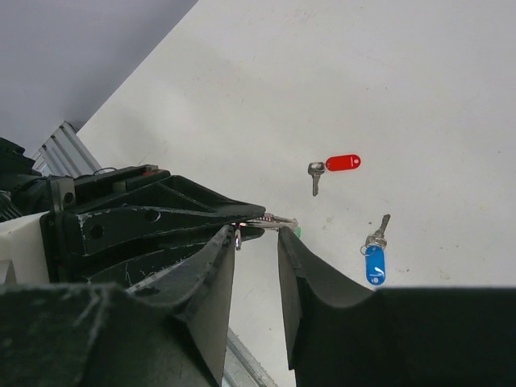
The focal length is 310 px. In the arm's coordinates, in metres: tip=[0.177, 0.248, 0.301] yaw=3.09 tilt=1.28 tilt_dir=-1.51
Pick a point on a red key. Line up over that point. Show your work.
Red key: at (347, 161)
Going straight down, the gripper lands at: (334, 287)
Offset right in the image ≈ 0.033 m
Offset up in the image ≈ 0.172 m
Image right, in the arm's axes = (cos(yaw), sin(yaw)) = (cos(3.09), sin(3.09)) = (-0.999, 0.052)
Image up, in the arm's axes = (-sin(yaw), cos(yaw)) = (-0.052, -0.999)
Move = offset right × image right + offset up × image up = 0.033 × (-0.999, 0.052) + 0.172 × (-0.052, -0.999) = (-0.042, -0.170) m
New position = tip + move = (0.177, 0.248) + (-0.042, -0.170) = (0.135, 0.078) m
Distance to move = √((-0.042)² + (-0.170)²) = 0.175 m
Lined up before the move (within 0.02 m)? 0.175 ≥ 0.02, so no
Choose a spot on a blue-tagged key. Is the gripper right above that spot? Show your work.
Blue-tagged key: at (375, 242)
Going straight down, the gripper lands at: (334, 287)
Offset right in the image ≈ 0.056 m
Offset up in the image ≈ 0.054 m
Image right, in the arm's axes = (cos(yaw), sin(yaw)) = (cos(3.09), sin(3.09)) = (-0.999, 0.052)
Image up, in the arm's axes = (-sin(yaw), cos(yaw)) = (-0.052, -0.999)
Move = offset right × image right + offset up × image up = 0.056 × (-0.999, 0.052) + 0.054 × (-0.052, -0.999) = (-0.059, -0.051) m
New position = tip + move = (0.177, 0.248) + (-0.059, -0.051) = (0.118, 0.197) m
Distance to move = √((-0.059)² + (-0.051)²) = 0.078 m
Lined up (within 0.02 m)? 0.078 ≥ 0.02, so no
